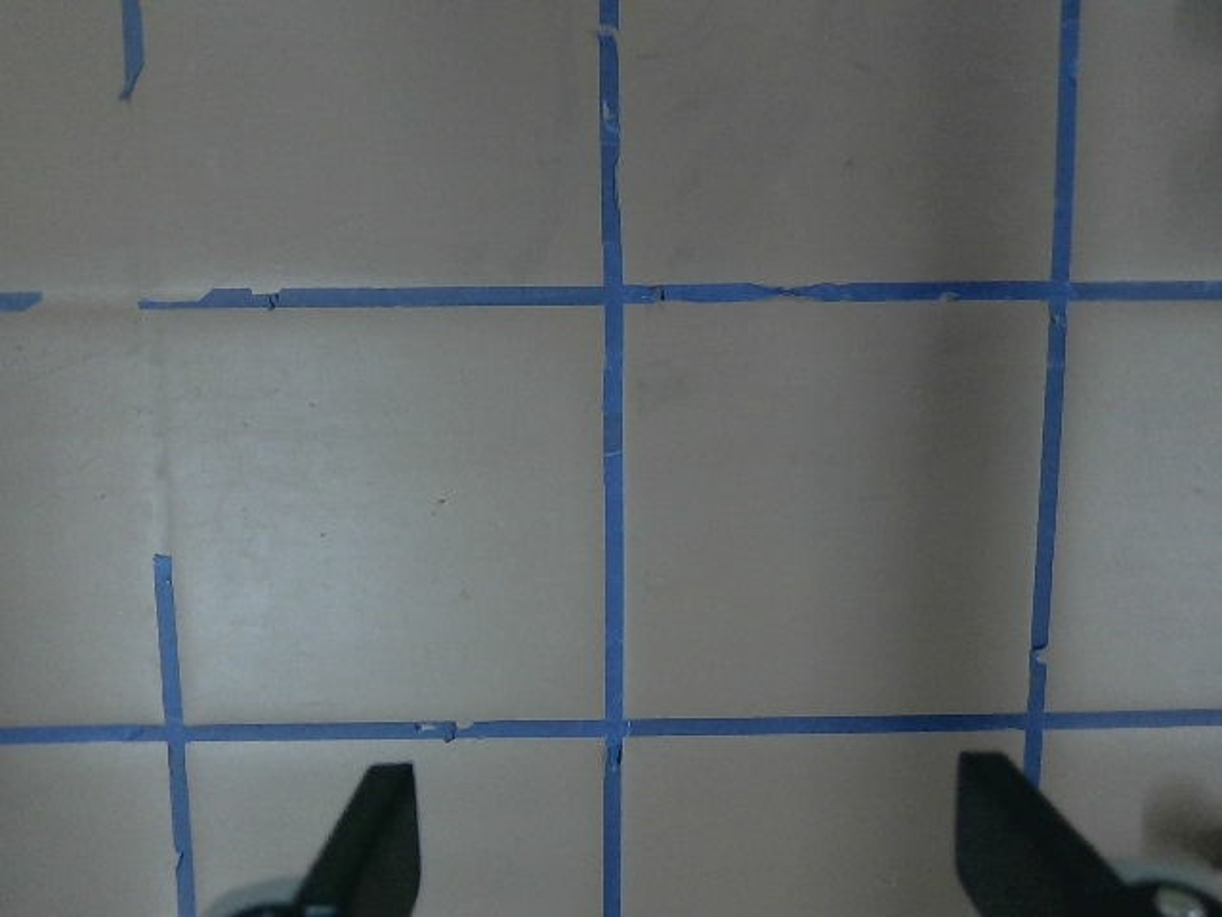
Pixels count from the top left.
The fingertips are 32.7cm off the table.
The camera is 47.8cm above the table.
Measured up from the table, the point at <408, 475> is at 0.0cm.
